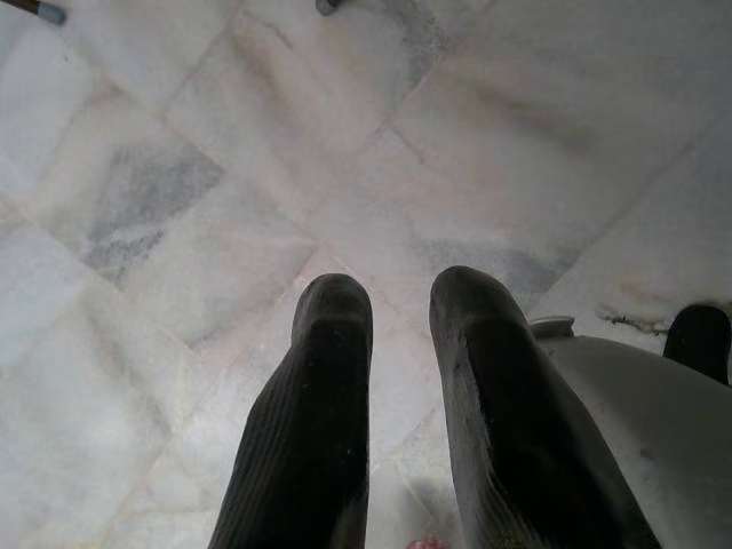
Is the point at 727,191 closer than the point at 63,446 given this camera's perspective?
Yes

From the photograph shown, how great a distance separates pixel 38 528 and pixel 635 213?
102.8 centimetres

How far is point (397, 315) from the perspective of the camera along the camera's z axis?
26.08 inches

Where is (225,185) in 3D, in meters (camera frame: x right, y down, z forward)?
(-0.211, -0.130, 0.692)

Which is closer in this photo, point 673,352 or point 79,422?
point 673,352

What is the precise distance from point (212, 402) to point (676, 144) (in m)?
0.748

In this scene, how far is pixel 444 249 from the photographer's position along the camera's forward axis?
651 millimetres

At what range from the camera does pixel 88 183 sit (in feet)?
2.375

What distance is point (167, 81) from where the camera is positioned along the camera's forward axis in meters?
0.703

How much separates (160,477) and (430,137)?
656mm

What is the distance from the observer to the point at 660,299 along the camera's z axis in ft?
2.013

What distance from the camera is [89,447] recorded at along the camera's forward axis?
2.402 feet

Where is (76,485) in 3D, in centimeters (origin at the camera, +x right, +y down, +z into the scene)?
(-46.5, 34.0, 73.7)

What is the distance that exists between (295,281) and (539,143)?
0.393 m

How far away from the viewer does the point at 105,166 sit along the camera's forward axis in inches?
28.32

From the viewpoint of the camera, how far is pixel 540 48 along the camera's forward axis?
0.630m
